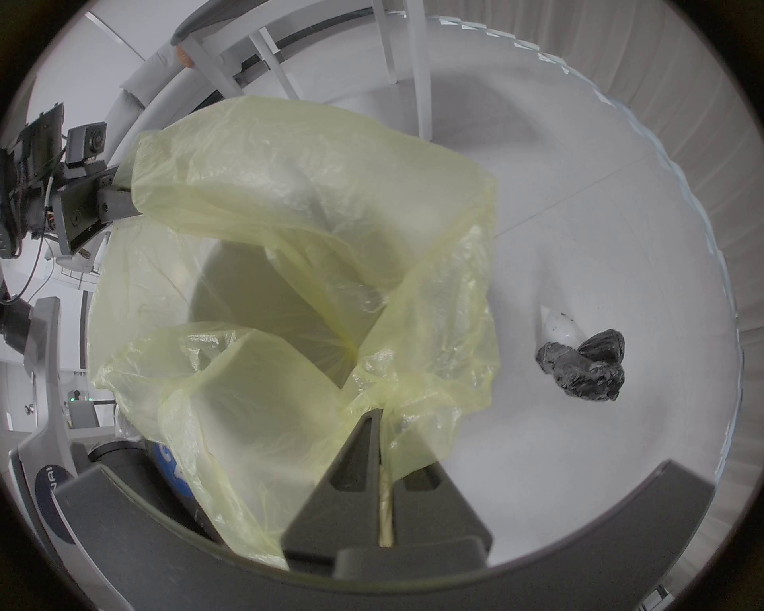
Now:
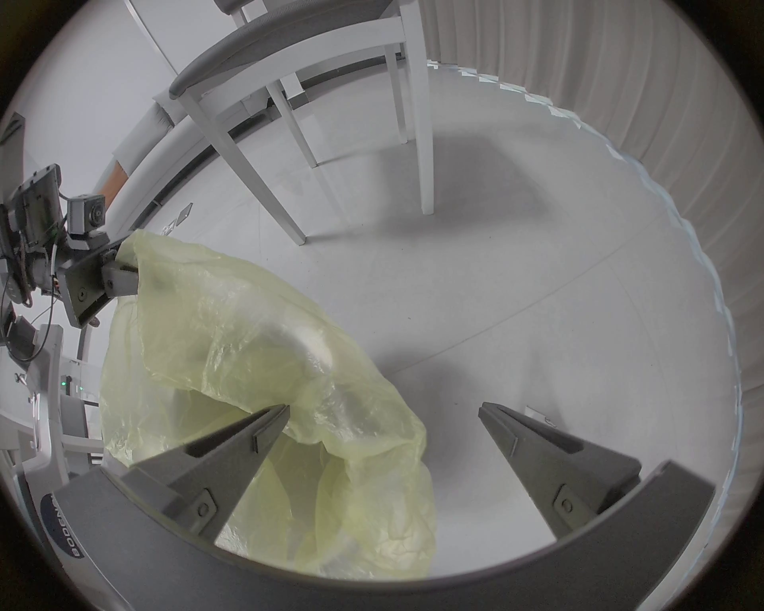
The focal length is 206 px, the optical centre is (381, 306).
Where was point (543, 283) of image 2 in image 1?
[542, 198]
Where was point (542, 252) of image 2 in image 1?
[538, 171]
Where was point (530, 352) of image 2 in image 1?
[538, 256]
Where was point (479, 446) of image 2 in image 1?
[502, 347]
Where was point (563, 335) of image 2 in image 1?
[566, 243]
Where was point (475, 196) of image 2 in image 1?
[470, 124]
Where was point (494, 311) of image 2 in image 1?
[499, 220]
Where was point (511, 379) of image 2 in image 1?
[524, 281]
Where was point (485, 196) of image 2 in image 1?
[480, 125]
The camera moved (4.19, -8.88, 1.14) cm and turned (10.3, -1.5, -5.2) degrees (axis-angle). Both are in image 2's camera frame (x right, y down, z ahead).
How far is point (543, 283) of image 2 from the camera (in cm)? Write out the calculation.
Match in image 1: (542, 198)
Lens distortion: too large to triangulate
Depth ≈ 34.7 cm
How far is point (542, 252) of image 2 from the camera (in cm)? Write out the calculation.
Match in image 1: (538, 171)
Lens distortion: too large to triangulate
Depth ≈ 36.9 cm
